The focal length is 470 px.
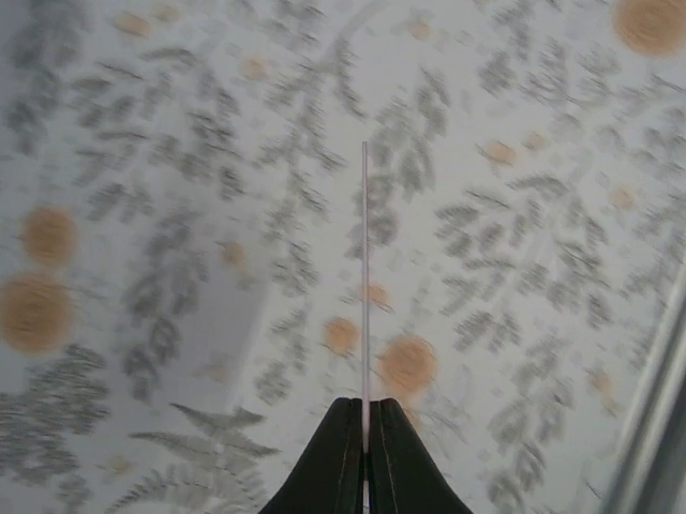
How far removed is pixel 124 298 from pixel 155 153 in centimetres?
7.7

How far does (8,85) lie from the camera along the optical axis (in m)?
0.246

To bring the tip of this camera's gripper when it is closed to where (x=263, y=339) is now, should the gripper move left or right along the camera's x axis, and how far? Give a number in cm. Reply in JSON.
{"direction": "left", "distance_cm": 4.7}

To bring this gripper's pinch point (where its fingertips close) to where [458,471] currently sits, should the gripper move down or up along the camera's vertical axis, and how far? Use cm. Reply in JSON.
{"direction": "down", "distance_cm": 7.9}

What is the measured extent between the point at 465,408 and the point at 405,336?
4.9cm

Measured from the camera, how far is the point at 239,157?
24.3cm

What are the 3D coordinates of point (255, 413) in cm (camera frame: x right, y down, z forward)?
(-4.6, 8.2, 24.5)

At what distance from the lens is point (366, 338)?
0.241 meters

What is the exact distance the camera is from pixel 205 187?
244mm

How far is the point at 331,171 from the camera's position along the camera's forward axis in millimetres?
241

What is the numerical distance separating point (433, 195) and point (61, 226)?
0.641 ft

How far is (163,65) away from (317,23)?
83mm

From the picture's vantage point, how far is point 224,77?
0.242 meters

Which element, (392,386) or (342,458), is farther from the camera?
(392,386)

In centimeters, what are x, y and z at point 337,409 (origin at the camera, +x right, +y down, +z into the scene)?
(-0.1, 2.8, 8.4)

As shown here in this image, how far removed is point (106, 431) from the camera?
0.248 meters

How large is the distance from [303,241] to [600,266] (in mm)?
155

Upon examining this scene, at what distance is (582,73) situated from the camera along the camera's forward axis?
0.771 ft

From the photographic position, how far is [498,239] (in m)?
0.238

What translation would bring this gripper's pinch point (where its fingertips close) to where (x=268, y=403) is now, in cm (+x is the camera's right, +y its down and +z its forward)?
(-4.4, 4.2, 14.9)

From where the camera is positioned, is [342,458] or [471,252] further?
[471,252]

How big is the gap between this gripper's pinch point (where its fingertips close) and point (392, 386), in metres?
0.152

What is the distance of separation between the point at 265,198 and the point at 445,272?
10.1 centimetres

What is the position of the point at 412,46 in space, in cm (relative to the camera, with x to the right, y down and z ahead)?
(3.6, -10.9, 23.8)
